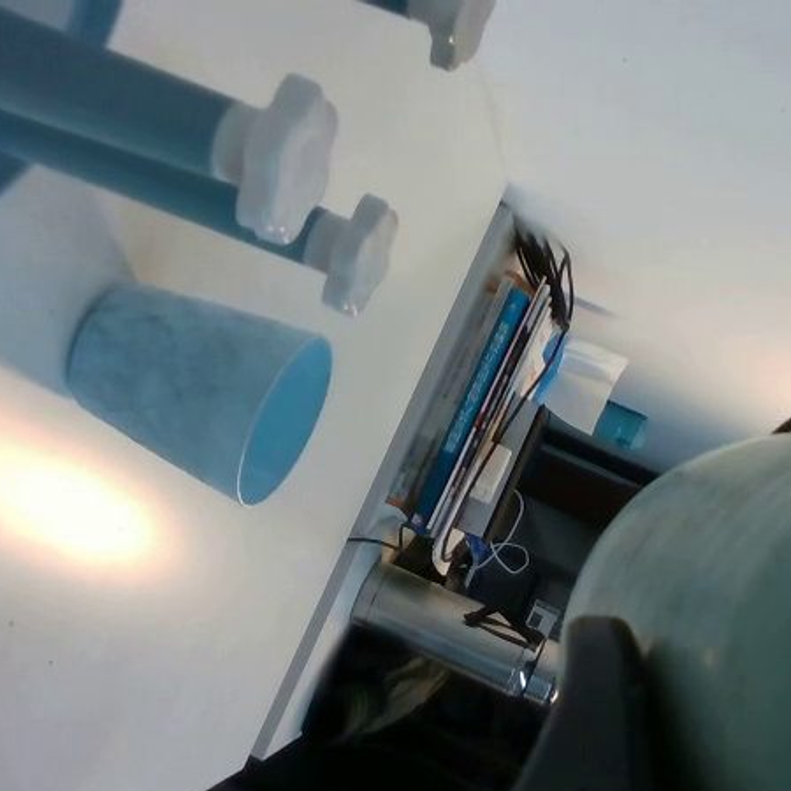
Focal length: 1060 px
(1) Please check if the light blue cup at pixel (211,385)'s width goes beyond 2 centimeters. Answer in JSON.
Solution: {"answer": true}
